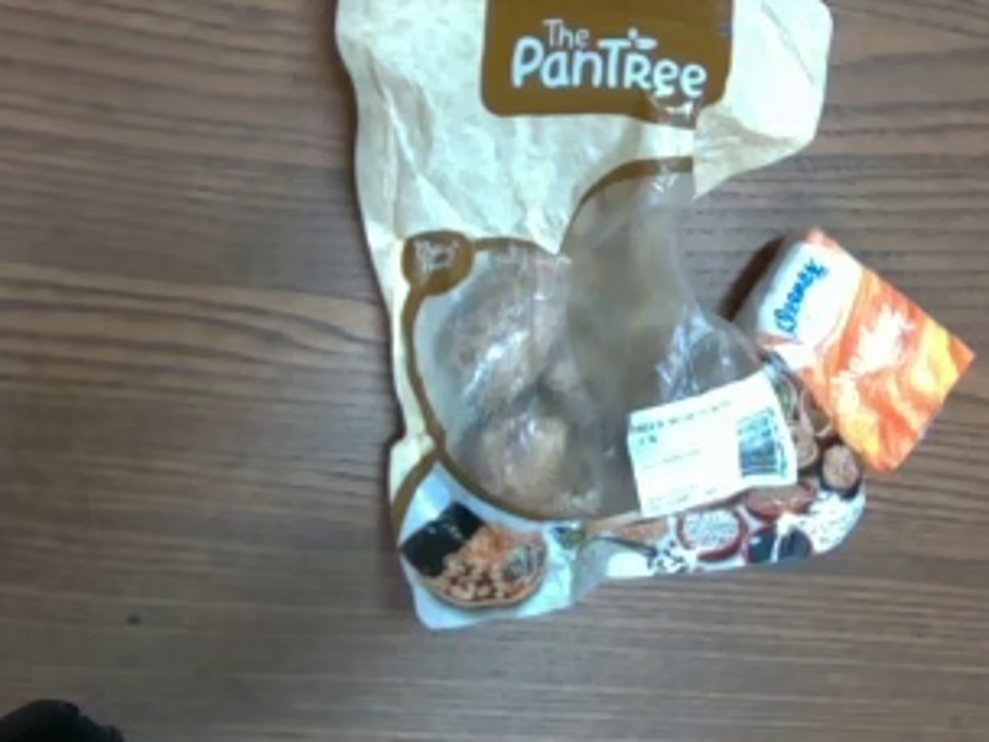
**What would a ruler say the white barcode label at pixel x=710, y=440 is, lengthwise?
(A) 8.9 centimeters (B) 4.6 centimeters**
B

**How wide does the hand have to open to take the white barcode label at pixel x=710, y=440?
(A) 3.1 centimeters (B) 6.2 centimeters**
A

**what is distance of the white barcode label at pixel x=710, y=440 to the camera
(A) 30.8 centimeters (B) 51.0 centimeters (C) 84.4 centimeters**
A

